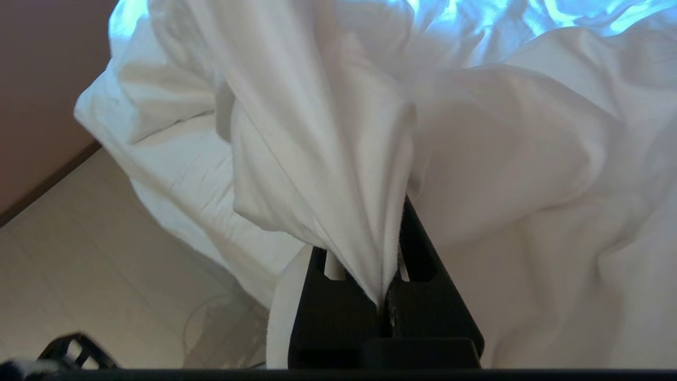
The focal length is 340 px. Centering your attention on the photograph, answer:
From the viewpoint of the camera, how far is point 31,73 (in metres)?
1.36

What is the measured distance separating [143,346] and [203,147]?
82.5cm

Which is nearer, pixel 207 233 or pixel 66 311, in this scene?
pixel 207 233

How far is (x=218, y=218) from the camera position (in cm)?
57.6

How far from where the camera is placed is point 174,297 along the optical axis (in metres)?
1.15

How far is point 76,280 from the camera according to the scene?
1298mm

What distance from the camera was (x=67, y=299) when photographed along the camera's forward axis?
1.26 m

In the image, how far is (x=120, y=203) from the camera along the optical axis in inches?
56.76

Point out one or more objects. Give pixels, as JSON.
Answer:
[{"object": "duvet", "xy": [318, 133]}]

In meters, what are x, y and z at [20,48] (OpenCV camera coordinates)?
(-1.220, -0.547, 1.305)

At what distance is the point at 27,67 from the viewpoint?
4.399 feet

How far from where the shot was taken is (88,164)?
63.96 inches

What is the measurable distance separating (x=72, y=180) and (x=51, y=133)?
23.5 centimetres

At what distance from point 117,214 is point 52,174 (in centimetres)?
45.0

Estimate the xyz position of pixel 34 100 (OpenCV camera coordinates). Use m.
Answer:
(-1.253, -0.376, 1.397)

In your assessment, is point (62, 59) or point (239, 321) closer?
point (239, 321)

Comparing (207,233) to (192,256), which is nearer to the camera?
(207,233)

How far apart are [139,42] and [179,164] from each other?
0.25 meters
